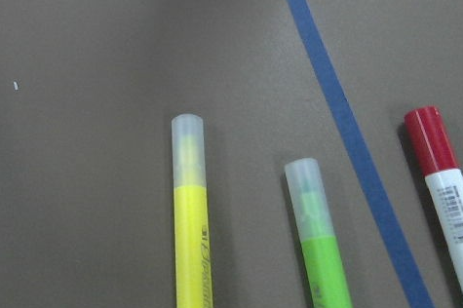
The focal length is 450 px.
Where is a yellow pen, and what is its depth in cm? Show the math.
Pixel: (194, 286)
Edge pixels: (176, 241), (209, 239)
Apparent size = sqrt((209 - 176)^2 + (241 - 239)^2) = 33 px
True size: about 1.5 cm
Distance = focal length * true size / apparent size = 450 * 1.5 / 33 = 20.5 cm
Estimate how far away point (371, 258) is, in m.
0.206
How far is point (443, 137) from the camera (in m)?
0.208
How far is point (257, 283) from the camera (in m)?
0.206
